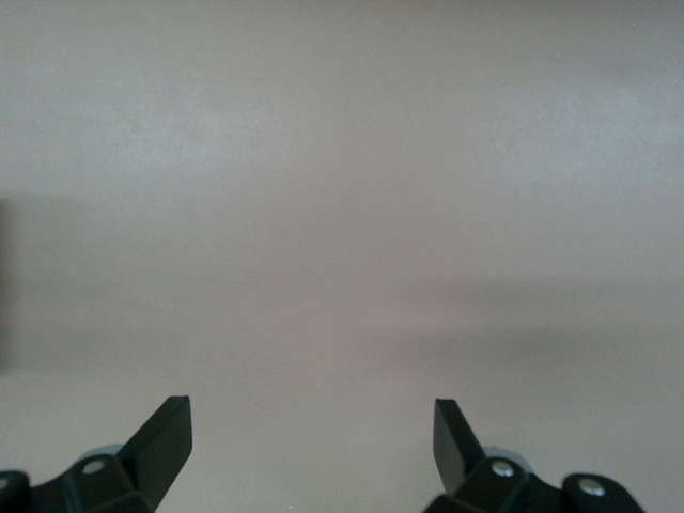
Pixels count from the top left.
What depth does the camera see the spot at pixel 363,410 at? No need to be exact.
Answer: 24 inches
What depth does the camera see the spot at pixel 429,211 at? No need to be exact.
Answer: 22 inches
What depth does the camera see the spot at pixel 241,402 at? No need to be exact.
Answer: 24 inches
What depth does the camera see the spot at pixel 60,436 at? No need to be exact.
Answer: 24 inches
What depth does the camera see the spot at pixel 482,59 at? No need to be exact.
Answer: 21 inches
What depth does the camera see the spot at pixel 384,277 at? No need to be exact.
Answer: 22 inches
